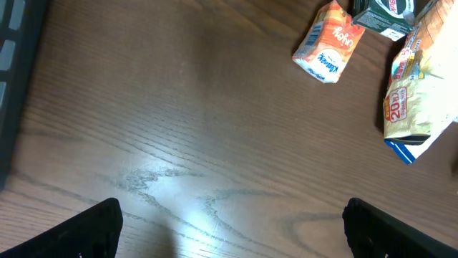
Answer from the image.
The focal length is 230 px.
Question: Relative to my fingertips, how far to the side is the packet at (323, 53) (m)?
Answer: 0.098 metres to the right

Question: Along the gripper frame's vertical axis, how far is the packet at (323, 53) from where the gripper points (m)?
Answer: 0.037 metres up

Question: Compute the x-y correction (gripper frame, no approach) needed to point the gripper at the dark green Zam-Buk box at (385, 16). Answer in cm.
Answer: 16.0 centimetres to the right and 7.2 centimetres up

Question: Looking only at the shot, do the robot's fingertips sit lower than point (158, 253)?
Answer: no

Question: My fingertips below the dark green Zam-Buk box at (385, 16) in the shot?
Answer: yes

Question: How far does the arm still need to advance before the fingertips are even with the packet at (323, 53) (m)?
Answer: 0.184 metres

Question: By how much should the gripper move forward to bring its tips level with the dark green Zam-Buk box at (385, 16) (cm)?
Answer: 19.4 centimetres

